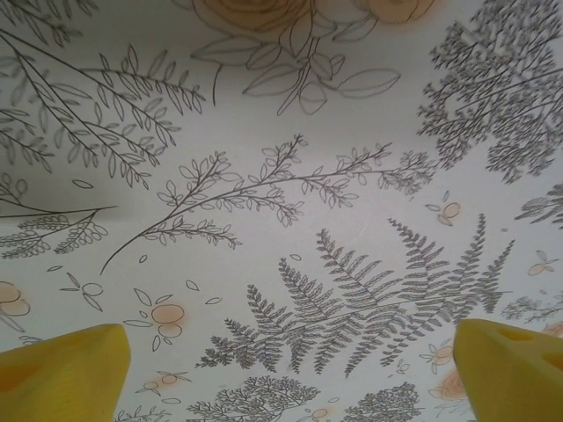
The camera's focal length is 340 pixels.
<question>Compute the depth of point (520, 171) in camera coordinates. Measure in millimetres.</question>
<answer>139</answer>
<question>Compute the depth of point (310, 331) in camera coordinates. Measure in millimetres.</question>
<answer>164</answer>
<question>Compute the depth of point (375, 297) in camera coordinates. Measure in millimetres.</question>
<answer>161</answer>
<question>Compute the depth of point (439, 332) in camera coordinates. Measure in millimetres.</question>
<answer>185</answer>
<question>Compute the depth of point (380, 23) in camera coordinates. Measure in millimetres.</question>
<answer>100</answer>
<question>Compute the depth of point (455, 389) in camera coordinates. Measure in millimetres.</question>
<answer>220</answer>
